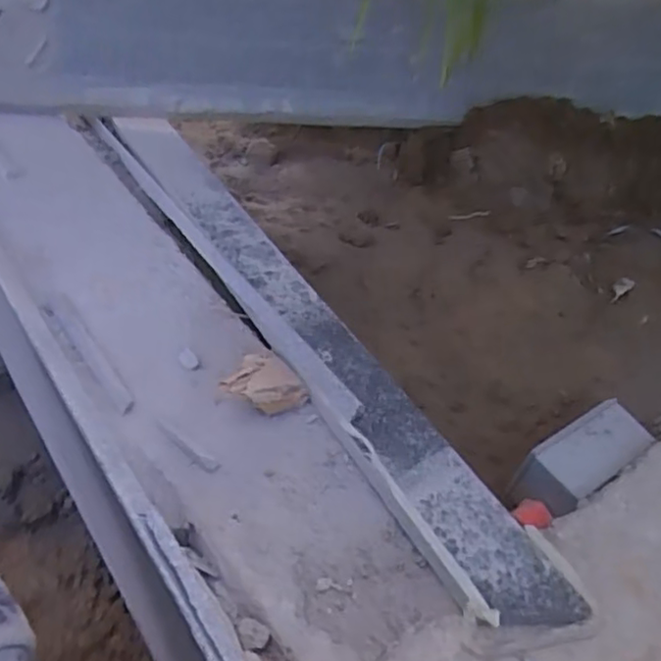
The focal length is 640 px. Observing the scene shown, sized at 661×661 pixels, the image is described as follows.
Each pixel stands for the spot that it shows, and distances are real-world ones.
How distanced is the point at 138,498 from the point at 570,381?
458mm

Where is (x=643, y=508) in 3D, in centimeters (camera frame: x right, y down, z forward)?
(24.3, 13.8, 49.8)

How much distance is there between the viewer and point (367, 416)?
1.706ft

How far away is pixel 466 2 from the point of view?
0.703 metres

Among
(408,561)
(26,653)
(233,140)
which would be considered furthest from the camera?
(233,140)

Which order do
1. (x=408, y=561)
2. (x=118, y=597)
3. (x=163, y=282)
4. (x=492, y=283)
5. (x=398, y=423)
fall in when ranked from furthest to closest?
(x=118, y=597) → (x=492, y=283) → (x=163, y=282) → (x=398, y=423) → (x=408, y=561)

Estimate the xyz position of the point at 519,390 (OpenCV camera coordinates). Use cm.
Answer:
(20.1, 6.4, 68.5)

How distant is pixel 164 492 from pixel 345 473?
5.50 inches

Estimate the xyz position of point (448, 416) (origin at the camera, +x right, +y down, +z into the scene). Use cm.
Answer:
(12.5, 9.1, 68.1)

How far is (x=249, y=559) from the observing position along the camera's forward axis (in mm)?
446

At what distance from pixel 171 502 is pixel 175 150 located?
524 mm

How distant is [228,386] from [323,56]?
516mm

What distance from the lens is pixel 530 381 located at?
0.689 metres

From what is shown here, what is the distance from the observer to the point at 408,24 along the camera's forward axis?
76.7 cm

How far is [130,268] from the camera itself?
2.206 ft

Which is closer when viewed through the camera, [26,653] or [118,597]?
[26,653]

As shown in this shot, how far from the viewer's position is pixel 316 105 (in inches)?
35.01

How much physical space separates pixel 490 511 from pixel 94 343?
0.366m

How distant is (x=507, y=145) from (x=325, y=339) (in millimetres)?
423

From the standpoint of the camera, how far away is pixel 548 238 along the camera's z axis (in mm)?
861

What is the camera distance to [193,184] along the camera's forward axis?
77.0cm

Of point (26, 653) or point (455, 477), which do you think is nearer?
point (26, 653)

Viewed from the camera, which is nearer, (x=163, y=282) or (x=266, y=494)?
(x=266, y=494)
